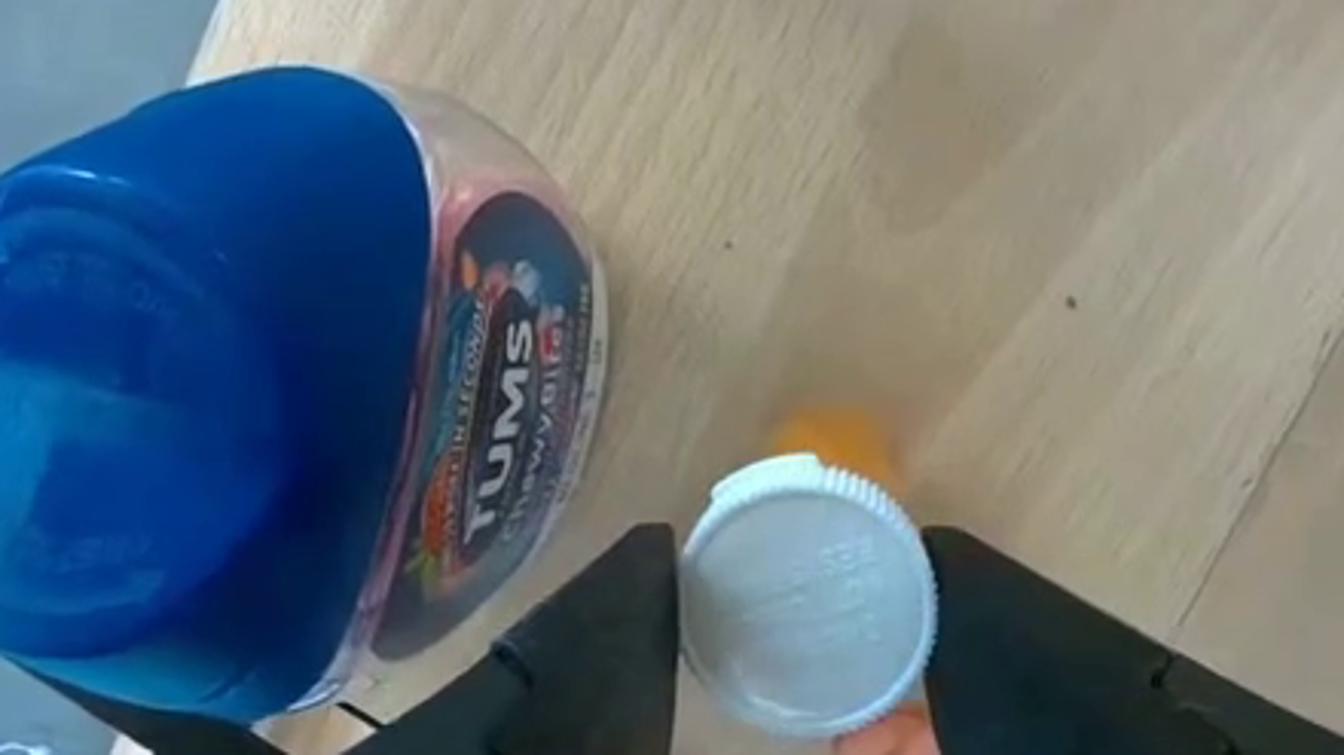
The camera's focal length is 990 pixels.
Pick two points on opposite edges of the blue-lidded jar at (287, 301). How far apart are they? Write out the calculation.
True span ≈ 6.5 cm
Opposite edges: (182, 711), (346, 74)
Span in pixels = √((346 - 182)² + (711 - 74)²) = 658 px
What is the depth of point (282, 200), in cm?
8.6
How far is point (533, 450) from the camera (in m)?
0.129
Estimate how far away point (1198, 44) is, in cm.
14.4
